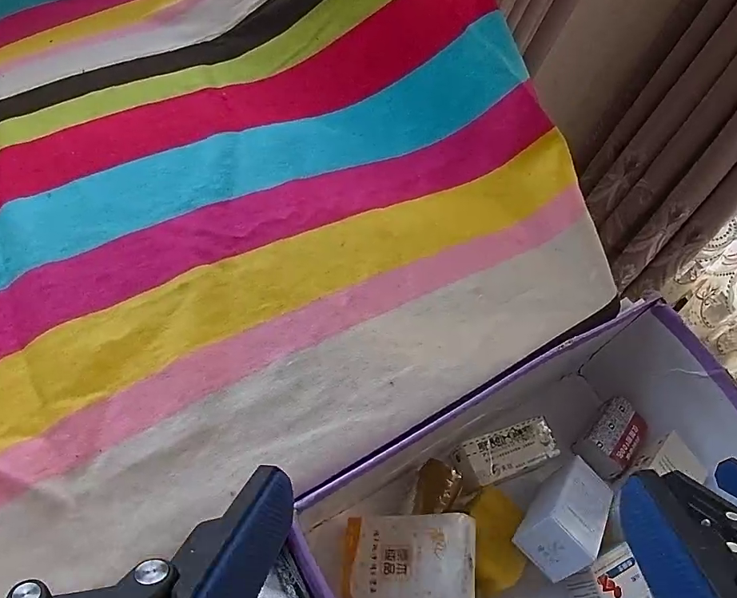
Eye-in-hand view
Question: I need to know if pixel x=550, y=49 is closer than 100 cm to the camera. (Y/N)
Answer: Y.

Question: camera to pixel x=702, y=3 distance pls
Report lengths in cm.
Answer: 61.9 cm from the camera.

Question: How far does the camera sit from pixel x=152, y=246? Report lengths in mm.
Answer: Approximately 252 mm.

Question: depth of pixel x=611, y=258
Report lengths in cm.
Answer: Pixel x=611, y=258 sits about 96.3 cm away.

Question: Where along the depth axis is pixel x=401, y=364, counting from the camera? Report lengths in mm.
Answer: The camera is 244 mm from pixel x=401, y=364.

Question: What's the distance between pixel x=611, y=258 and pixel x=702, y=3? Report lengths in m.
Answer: They're about 0.580 m apart.

